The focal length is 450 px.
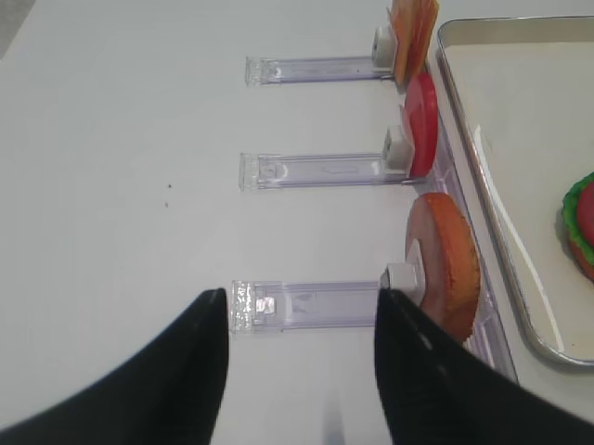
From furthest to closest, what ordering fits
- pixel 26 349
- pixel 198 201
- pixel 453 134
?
pixel 453 134
pixel 198 201
pixel 26 349

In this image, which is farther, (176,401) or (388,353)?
(388,353)

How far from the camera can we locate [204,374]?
95mm

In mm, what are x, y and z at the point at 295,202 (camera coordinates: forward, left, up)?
(385, 2, 0)

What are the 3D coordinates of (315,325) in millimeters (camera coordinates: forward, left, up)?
(321, -12, -87)

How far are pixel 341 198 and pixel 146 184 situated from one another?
0.561 ft

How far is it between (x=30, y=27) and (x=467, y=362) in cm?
62.7

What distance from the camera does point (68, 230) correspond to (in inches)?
14.71

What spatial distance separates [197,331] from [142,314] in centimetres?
26.1

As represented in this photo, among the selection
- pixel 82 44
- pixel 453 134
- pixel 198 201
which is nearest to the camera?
pixel 198 201

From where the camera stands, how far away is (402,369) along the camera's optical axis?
0.307 ft

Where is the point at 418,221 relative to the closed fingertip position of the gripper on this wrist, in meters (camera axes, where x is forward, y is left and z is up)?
(0.168, -0.075, 0.016)

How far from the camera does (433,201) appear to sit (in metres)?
0.27

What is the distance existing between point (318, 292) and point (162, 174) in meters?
0.18

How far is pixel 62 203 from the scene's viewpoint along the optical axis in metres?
0.39

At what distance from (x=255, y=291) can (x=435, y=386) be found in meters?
0.27

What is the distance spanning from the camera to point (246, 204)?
0.38 metres

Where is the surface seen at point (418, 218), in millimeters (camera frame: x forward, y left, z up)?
(289, -76, -10)

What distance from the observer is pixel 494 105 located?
43.9 centimetres

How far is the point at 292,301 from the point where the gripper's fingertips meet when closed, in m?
0.22

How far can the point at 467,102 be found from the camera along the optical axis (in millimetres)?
445

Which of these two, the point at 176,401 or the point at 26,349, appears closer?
the point at 176,401

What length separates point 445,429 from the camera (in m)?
0.07

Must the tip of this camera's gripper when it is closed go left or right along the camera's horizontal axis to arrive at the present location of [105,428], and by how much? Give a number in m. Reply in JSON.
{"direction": "left", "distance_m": 0.026}

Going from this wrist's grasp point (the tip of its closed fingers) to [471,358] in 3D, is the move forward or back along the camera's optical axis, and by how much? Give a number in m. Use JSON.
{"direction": "back", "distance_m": 0.038}

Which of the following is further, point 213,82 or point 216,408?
point 213,82

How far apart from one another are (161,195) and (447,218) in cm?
24.5
